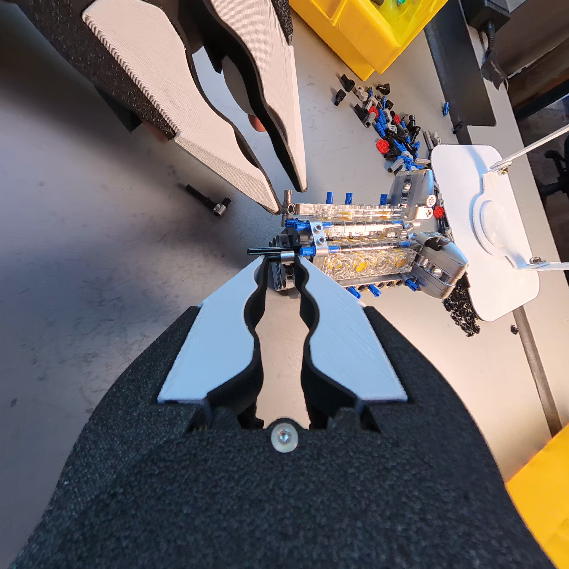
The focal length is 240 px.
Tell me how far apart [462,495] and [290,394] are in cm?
15.2

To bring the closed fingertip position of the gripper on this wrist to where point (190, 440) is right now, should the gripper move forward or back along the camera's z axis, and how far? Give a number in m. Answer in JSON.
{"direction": "back", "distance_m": 0.101}

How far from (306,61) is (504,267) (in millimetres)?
345

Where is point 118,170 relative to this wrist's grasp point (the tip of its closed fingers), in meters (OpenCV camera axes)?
(-0.112, -0.063, 0.008)

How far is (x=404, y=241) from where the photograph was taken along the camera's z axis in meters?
0.164

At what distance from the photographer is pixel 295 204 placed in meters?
0.156

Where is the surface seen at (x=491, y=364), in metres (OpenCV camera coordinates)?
(0.248, 0.096, 0.285)

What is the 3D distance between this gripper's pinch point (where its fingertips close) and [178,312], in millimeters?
81

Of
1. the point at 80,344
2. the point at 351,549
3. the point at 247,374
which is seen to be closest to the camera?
the point at 351,549

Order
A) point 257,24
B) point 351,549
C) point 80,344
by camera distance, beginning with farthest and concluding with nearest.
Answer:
point 80,344 → point 257,24 → point 351,549

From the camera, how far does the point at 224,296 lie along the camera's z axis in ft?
0.333

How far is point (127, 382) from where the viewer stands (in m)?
0.067

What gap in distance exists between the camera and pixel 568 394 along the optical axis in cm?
34.4

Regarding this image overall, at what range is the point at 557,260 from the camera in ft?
1.263

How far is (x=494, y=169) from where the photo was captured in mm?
310

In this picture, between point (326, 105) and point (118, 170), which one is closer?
point (118, 170)

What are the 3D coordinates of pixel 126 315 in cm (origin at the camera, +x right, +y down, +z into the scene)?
(-10.1, 1.9, 15.2)

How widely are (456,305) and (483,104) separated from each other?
324mm

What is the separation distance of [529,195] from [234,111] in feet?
1.519

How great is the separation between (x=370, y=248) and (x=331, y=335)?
9.0 centimetres

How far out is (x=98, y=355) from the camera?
14.4 cm

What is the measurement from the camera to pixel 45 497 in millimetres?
126

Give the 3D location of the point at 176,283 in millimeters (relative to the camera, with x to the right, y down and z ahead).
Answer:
(-75, -1, 166)

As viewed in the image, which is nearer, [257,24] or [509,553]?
[509,553]

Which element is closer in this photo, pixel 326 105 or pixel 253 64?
pixel 253 64

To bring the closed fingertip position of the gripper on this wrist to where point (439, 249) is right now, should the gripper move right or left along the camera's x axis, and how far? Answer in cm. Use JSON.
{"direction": "right", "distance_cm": 9.7}

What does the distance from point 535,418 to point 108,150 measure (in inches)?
20.93
